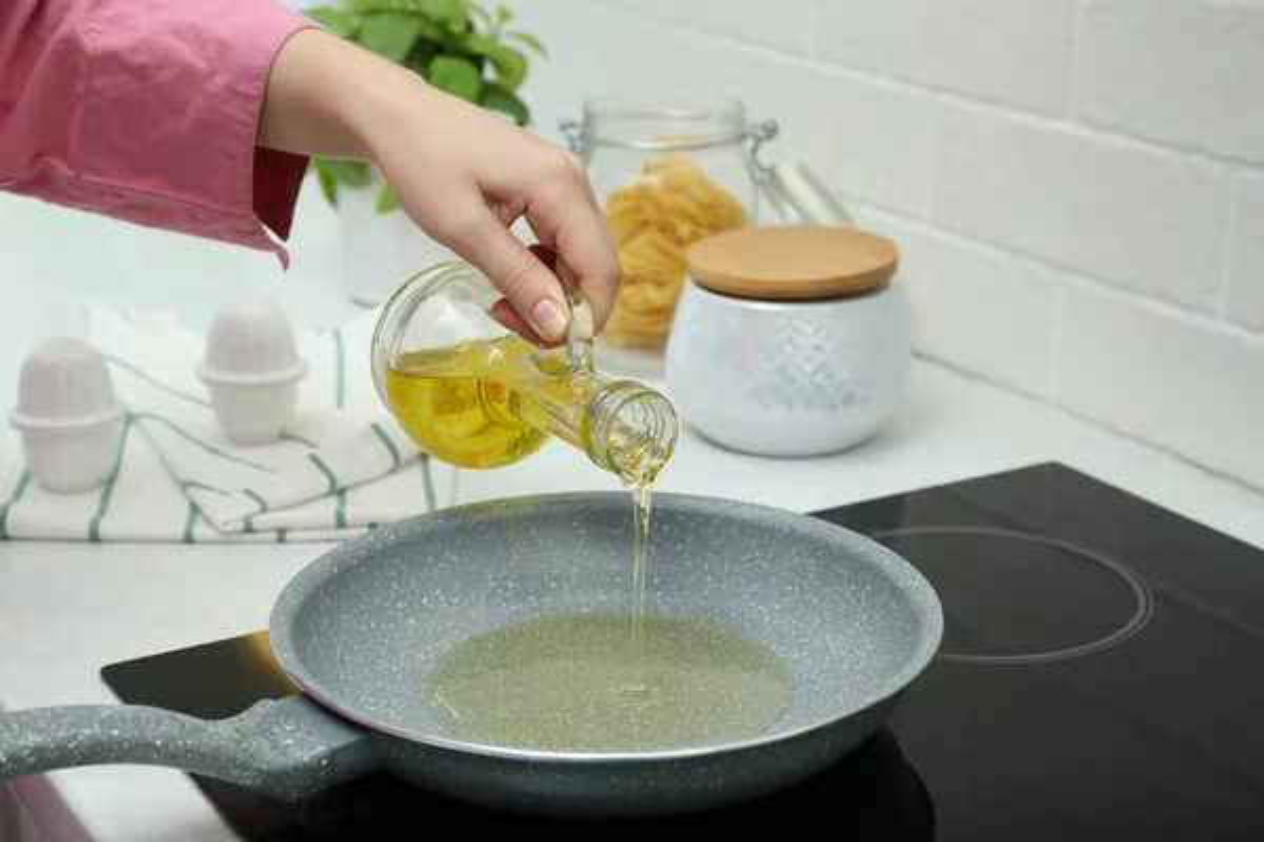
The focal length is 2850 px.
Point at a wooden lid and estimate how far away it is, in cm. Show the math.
Position in the image: (793, 262)
Opposite edges: (689, 264), (898, 262)
Size in the image = √((898 − 689)² + (264 − 262)²) = 209 px
Real size ≈ 10.2 cm
Distance from the camera = focal length × real size ÷ size in the image = 2850 × 10.2 ÷ 209 = 139.1 cm
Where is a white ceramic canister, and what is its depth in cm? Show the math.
Position in the image: (788, 339)
Opposite edges: (673, 401), (892, 287)
Size in the image = √((892 − 673)² + (401 − 287)²) = 247 px
Real size ≈ 12.1 cm
Distance from the camera = focal length × real size ÷ size in the image = 2850 × 12.1 ÷ 247 = 139.6 cm
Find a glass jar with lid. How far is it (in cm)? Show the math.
Position in the image: (664, 201)
Opposite edges: (630, 367), (685, 99)
Size in the image = √((685 − 630)² + (367 − 99)²) = 274 px
Real size ≈ 14.6 cm
Distance from the camera = focal length × real size ÷ size in the image = 2850 × 14.6 ÷ 274 = 151.9 cm
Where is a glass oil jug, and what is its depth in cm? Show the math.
Position in the image: (506, 384)
Opposite edges: (376, 331), (670, 453)
Size in the image = √((670 − 376)² + (453 − 331)²) = 318 px
Real size ≈ 14.0 cm
Distance from the camera = focal length × real size ÷ size in the image = 2850 × 14.0 ÷ 318 = 125.5 cm
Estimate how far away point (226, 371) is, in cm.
138.1
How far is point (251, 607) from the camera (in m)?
1.247
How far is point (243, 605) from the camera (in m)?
1.248
